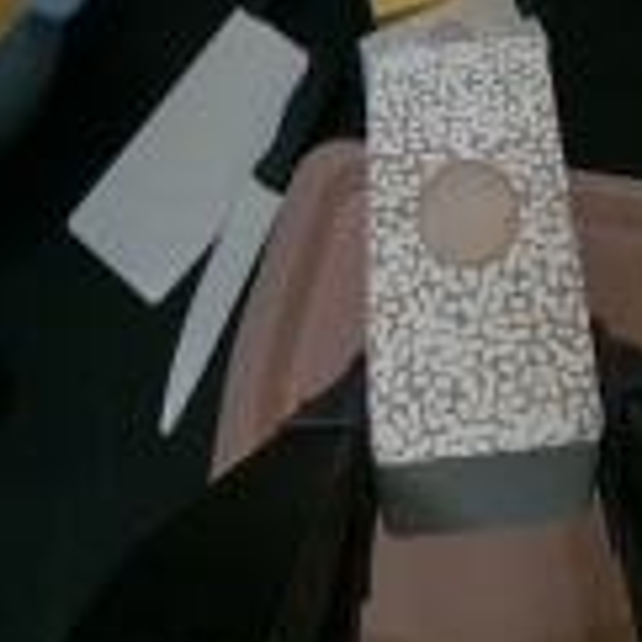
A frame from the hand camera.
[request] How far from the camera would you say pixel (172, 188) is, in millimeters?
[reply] 426 mm, roughly.
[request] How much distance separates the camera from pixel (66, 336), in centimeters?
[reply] 40.0 cm from the camera.
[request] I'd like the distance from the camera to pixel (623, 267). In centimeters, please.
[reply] About 36.4 cm from the camera.
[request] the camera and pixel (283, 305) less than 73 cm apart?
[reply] Yep.
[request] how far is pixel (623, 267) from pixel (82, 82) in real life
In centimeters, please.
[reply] They're about 29.1 cm apart.
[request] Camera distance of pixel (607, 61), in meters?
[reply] It's 0.419 m away.
